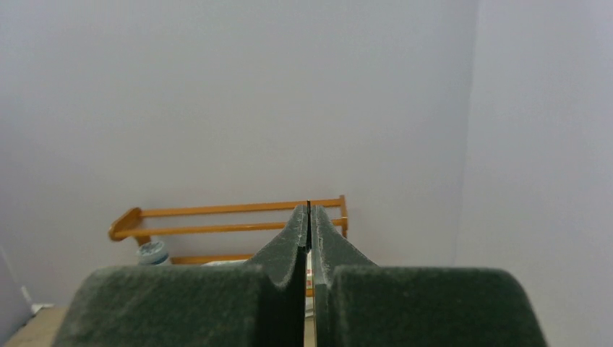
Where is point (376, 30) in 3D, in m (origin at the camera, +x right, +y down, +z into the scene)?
(0.125, -0.289, 0.607)

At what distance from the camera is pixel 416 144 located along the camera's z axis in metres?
0.696

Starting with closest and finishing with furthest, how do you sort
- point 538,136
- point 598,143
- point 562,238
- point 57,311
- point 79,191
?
point 598,143 < point 562,238 < point 538,136 < point 79,191 < point 57,311

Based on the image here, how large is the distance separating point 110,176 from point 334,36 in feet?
1.966

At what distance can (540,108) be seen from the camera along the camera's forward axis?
1.505 feet

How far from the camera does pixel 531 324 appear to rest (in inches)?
1.22

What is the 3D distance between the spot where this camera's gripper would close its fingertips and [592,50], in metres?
0.434

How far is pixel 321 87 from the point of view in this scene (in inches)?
25.57

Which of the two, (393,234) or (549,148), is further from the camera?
(393,234)

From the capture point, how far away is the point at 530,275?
50.3 centimetres

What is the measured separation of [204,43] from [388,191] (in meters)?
0.508

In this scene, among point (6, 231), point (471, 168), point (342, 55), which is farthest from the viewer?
point (6, 231)

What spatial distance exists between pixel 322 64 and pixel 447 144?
0.326 m

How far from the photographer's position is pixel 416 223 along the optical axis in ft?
2.535

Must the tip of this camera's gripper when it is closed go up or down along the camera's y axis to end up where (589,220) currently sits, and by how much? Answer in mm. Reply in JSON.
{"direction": "down", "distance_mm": 36}

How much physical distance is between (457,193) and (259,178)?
1.541ft

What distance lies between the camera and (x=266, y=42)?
24.29 inches

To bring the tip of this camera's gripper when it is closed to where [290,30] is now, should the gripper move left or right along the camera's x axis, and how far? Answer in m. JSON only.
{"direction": "left", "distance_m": 0.042}

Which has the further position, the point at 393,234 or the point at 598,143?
the point at 393,234

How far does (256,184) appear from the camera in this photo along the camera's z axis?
73.5cm

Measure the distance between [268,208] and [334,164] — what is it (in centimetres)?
17.8

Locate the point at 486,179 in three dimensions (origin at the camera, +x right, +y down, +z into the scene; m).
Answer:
(0.349, 0.002, 0.625)

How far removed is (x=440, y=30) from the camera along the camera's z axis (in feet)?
1.988

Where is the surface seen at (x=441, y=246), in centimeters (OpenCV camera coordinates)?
(32.9, 17.4, 79.8)

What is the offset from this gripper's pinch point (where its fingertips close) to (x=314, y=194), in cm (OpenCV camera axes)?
(0.7, 2.1, 59.4)

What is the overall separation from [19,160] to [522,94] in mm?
1047
